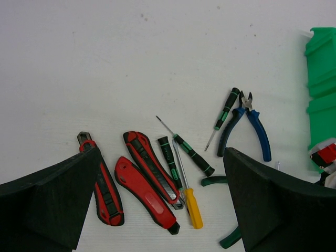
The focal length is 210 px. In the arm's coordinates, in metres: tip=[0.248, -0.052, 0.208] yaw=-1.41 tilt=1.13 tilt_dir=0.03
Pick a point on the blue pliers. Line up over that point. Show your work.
Blue pliers: at (256, 122)
Where the gripper would land: (135, 165)
Gap right in the image ≈ 0.238 m
Gap up in the image ≈ 0.086 m
Image right, in the arm's axes = (cos(yaw), sin(yaw)) = (cos(-1.41), sin(-1.41)) = (0.160, -0.987)
Image up, in the arm's axes = (-sin(yaw), cos(yaw)) = (0.987, 0.160)
Move = gap right · image right + gap up · image up = 0.238 · (0.160, -0.987) + 0.086 · (0.987, 0.160) = (0.123, -0.221) m
Goal = tip + move = (0.248, -0.052) + (0.123, -0.221) = (0.371, -0.273) m
Length of the move = √(0.123² + (-0.221)²) = 0.253 m
Lined up already (within 0.02 m)? 0.253 ≥ 0.02, so no
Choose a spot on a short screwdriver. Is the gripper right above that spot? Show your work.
Short screwdriver: at (227, 107)
Where the gripper would land: (135, 165)
Gap right in the image ≈ 0.178 m
Gap up in the image ≈ 0.114 m
Image right, in the arm's axes = (cos(yaw), sin(yaw)) = (cos(-1.41), sin(-1.41)) = (0.160, -0.987)
Image up, in the arm's axes = (-sin(yaw), cos(yaw)) = (0.987, 0.160)
Move = gap right · image right + gap up · image up = 0.178 · (0.160, -0.987) + 0.114 · (0.987, 0.160) = (0.141, -0.157) m
Goal = tip + move = (0.248, -0.052) + (0.141, -0.157) = (0.389, -0.209) m
Length of the move = √(0.141² + (-0.157)²) = 0.211 m
Lined up (within 0.02 m)? 0.211 ≥ 0.02, so no
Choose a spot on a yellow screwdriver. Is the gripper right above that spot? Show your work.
Yellow screwdriver: at (191, 204)
Where the gripper would land: (135, 165)
Gap right in the image ≈ 0.098 m
Gap up in the image ≈ -0.065 m
Image right, in the arm's axes = (cos(yaw), sin(yaw)) = (cos(-1.41), sin(-1.41)) = (0.160, -0.987)
Image up, in the arm's axes = (-sin(yaw), cos(yaw)) = (0.987, 0.160)
Move = gap right · image right + gap up · image up = 0.098 · (0.160, -0.987) + (-0.065) · (0.987, 0.160) = (-0.048, -0.107) m
Goal = tip + move = (0.248, -0.052) + (-0.048, -0.107) = (0.200, -0.159) m
Length of the move = √((-0.048)² + (-0.107)²) = 0.117 m
Lined up (within 0.02 m)? 0.117 ≥ 0.02, so no
